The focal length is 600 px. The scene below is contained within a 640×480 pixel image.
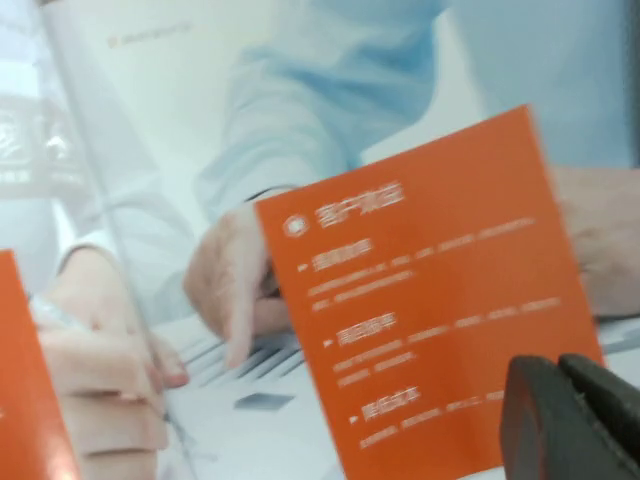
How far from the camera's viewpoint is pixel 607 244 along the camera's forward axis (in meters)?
0.296

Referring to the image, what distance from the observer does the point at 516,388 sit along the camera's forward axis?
105 mm

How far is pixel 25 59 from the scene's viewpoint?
219 millimetres

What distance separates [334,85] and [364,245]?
0.070m

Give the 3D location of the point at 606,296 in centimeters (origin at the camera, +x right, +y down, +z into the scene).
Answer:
(13.7, 2.3, 28.8)

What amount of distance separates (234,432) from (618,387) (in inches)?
5.91

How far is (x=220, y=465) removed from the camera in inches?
8.40

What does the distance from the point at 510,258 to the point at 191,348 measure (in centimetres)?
14.8

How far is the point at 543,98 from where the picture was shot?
0.301 m

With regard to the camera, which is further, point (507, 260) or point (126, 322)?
point (507, 260)

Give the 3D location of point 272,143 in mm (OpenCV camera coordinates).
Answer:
(-18, -42, 241)

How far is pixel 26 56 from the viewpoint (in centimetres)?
21.9

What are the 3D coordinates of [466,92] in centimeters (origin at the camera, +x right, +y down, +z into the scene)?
(7.0, -7.2, 28.3)

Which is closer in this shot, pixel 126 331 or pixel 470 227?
pixel 126 331

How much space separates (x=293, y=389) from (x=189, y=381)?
0.126 feet

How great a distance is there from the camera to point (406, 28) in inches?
10.91

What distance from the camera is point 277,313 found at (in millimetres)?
228

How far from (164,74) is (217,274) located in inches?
3.13

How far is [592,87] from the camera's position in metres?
0.315

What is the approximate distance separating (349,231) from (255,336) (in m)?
0.058
